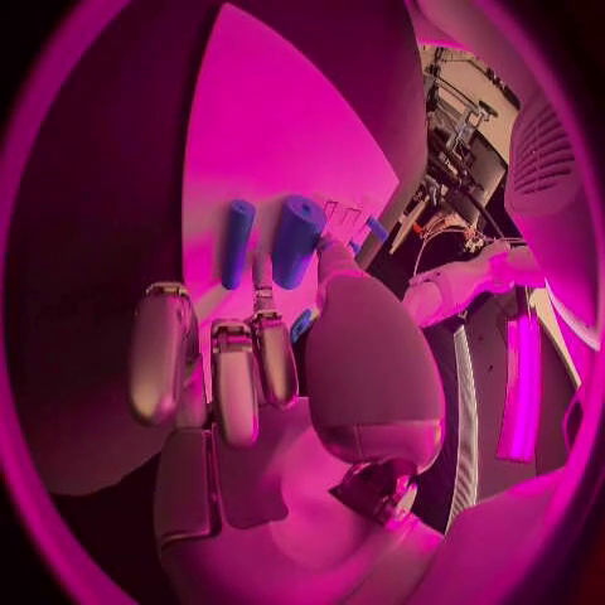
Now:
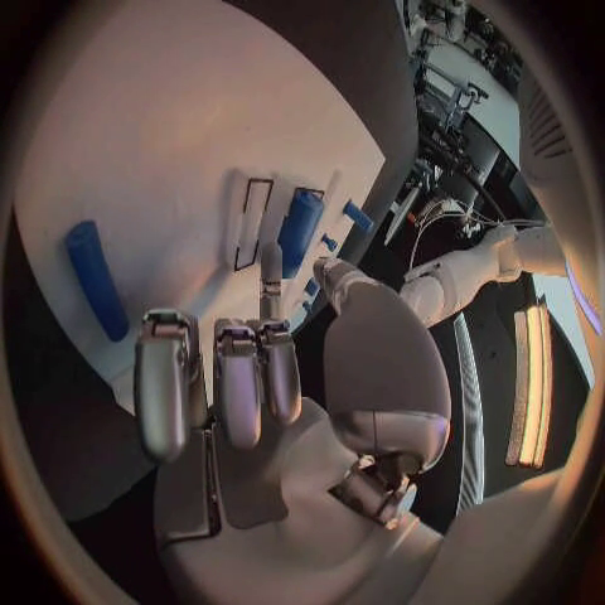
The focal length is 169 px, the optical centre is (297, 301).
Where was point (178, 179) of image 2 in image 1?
[290, 189]
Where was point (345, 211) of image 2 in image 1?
[367, 221]
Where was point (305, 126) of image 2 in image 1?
[355, 164]
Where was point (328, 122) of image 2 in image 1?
[367, 161]
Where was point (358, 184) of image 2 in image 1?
[378, 201]
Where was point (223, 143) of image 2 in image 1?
[316, 172]
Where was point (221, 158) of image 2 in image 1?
[312, 181]
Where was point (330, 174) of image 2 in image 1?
[363, 195]
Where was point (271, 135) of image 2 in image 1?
[338, 170]
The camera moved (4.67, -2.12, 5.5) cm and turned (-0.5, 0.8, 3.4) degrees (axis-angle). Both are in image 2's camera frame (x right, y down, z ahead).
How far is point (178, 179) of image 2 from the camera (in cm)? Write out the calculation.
Match in image 1: (290, 189)
Lens distortion: too large to triangulate
Estimated depth ≈ 6.1 cm
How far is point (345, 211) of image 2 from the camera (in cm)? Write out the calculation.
Match in image 1: (367, 221)
Lens distortion: too large to triangulate
Estimated depth ≈ 21.3 cm
